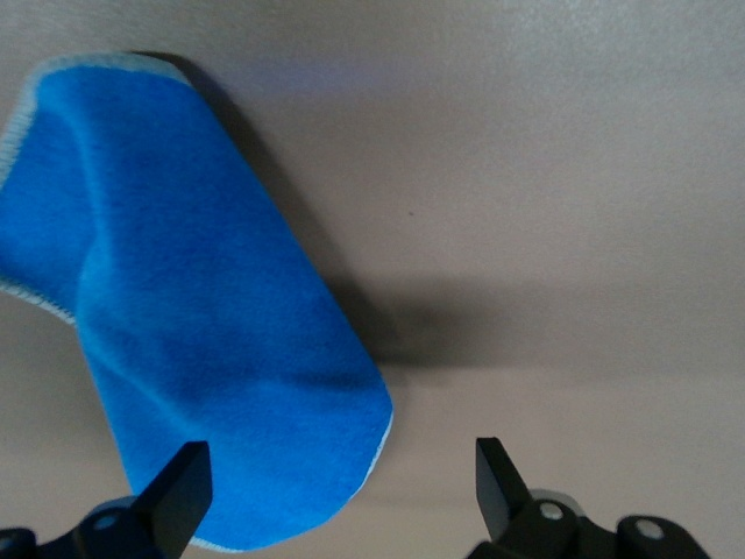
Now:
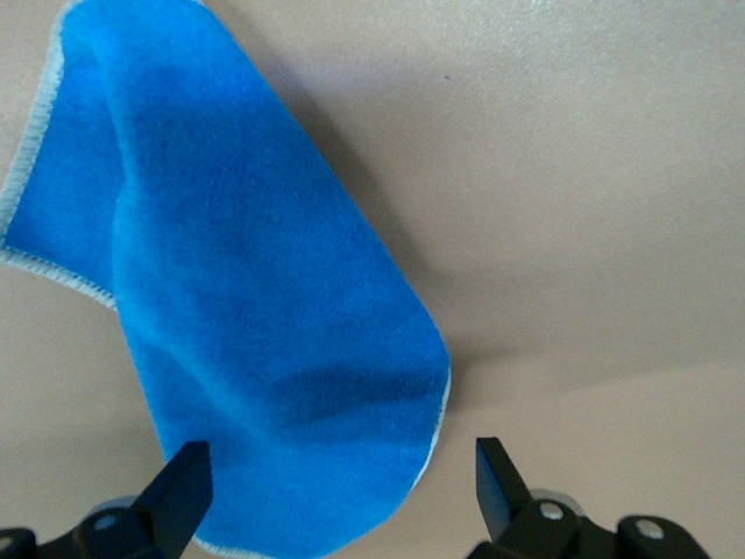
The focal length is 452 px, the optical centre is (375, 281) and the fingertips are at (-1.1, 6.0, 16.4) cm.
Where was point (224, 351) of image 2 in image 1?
[183, 390]
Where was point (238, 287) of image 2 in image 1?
[202, 337]
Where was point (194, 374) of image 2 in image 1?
[155, 400]
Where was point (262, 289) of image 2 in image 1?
[225, 341]
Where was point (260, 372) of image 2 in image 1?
[216, 410]
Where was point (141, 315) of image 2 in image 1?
[106, 350]
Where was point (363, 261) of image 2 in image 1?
[322, 330]
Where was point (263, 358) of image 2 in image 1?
[220, 398]
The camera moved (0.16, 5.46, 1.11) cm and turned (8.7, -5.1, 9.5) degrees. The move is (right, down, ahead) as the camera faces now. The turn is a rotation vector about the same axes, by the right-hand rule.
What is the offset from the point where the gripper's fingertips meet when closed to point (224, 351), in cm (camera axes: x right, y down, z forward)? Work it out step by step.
Match in image 1: (183, 390)
Lens distortion: small
Without the rotation = (183, 390) rotated by (-8.7, 5.1, -9.5) degrees = (246, 489)
Disparity in y = 489 - 351 = 138 px
Pixels from centre = 489 - 281 = 208 px
Depth = (focal length × move down - pixels from centre × move ahead) / disparity = (452 × 5.46 - 208 × 1.11) / 138 = (2467.92 - 230.88) / 138 = 2237.04 / 138 = 16.2 cm
Right of the camera = (x - centre x) × depth / focal length = (224 - 375) × 16.2 / 452 = -5.4 cm
Down from the camera = (y - centre y) × depth / focal length = (351 - 281) × 16.2 / 452 = 2.5 cm
Offset = (right, down, depth) - fingertips = (-5.4, 2.5, 16.2) - (-1.1, 6.0, 16.4) = (-4.3, -3.5, -0.2) cm
Between the fingers? no
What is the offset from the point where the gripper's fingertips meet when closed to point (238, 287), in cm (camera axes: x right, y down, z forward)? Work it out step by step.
Match in image 1: (202, 337)
Lens distortion: small
Without the rotation = (202, 337) rotated by (-8.7, 5.1, -9.5) degrees = (259, 431)
Disparity in y = 431 - 287 = 144 px
Pixels from centre = 431 - 281 = 150 px
Depth = (focal length × move down - pixels from centre × move ahead) / disparity = (452 × 5.46 - 150 × 1.11) / 144 = (2467.92 - 166.5) / 144 = 2301.42 / 144 = 16.0 cm
Right of the camera = (x - centre x) × depth / focal length = (238 - 375) × 16.0 / 452 = -4.8 cm
Down from the camera = (y - centre y) × depth / focal length = (287 - 281) × 16.0 / 452 = 0.2 cm
Offset = (right, down, depth) - fingertips = (-4.8, 0.2, 16.0) - (-1.1, 6.0, 16.4) = (-3.7, -5.8, -0.4) cm
Between the fingers? no
